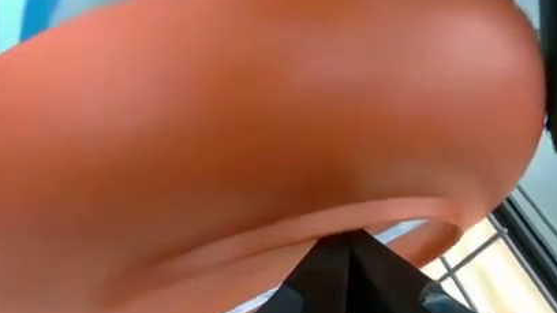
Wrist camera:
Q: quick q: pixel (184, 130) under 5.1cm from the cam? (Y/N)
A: N.
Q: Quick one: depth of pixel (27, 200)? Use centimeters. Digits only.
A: 8.2
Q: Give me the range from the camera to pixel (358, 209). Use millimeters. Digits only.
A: 91
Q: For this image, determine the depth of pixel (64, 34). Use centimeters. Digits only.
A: 7.7
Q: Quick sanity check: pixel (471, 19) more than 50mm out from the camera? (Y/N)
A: Y.
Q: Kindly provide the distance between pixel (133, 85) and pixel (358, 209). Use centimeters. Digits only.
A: 5.0
